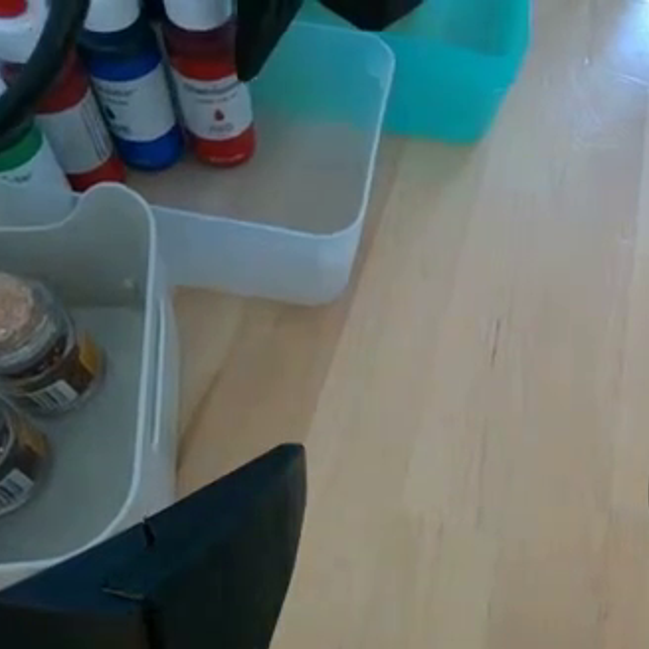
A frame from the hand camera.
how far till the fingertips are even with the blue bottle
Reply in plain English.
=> 20.6 centimetres ahead.
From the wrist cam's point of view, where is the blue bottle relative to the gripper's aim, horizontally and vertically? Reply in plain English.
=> Translate 13.9 centimetres left and 8.9 centimetres up.
